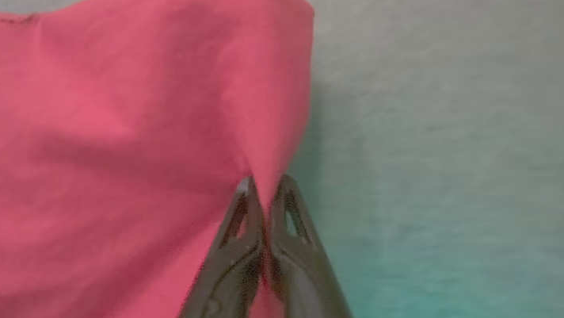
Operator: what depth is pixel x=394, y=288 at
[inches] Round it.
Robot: about 4 inches
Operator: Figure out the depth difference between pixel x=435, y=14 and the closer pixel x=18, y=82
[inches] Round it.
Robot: about 1 inch
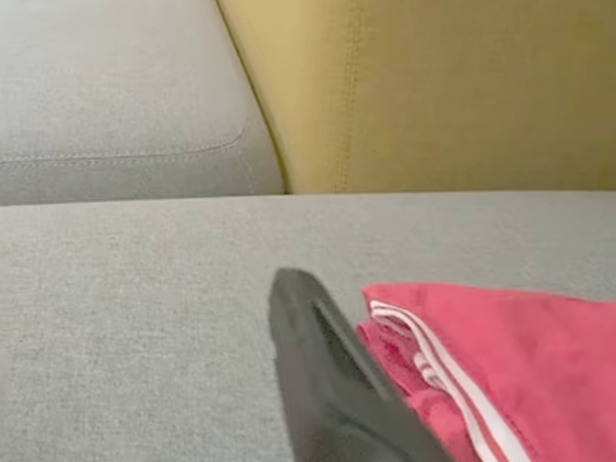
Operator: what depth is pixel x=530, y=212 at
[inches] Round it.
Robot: about 21 inches
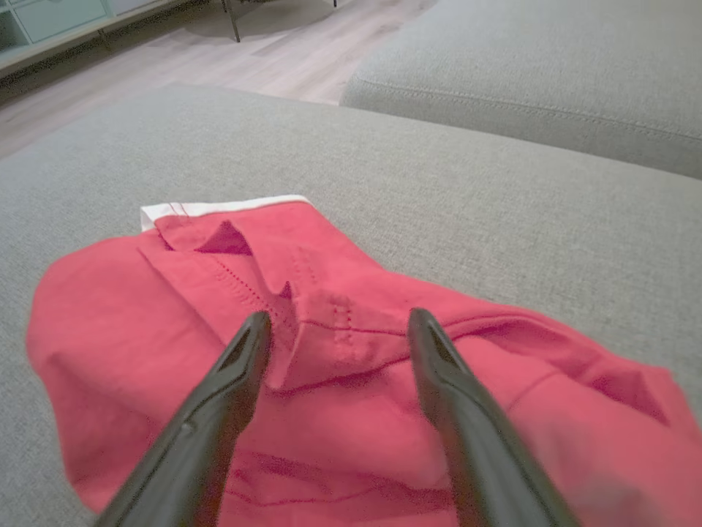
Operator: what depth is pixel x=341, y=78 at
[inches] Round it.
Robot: about 56 inches
